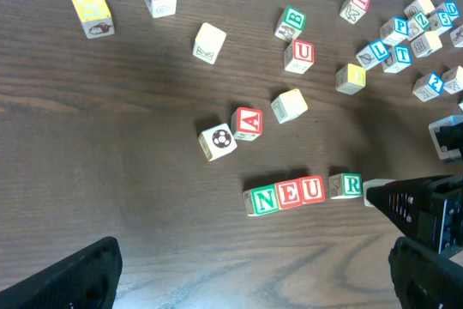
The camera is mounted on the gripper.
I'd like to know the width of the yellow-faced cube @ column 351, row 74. approx. 0.040 m
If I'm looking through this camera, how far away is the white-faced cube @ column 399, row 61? approx. 0.424 m
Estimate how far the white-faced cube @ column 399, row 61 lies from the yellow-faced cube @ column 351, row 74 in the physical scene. approx. 0.102 m
